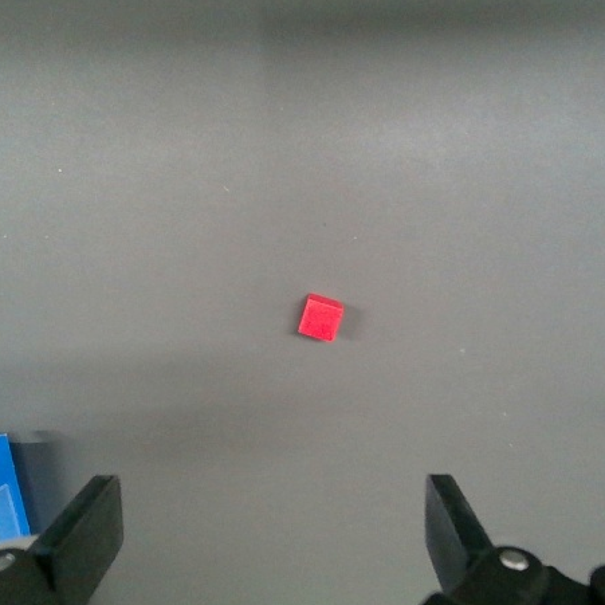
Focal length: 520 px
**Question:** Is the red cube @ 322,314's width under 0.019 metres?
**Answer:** No.

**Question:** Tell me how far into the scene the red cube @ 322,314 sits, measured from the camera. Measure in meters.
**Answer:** 0.532 metres.

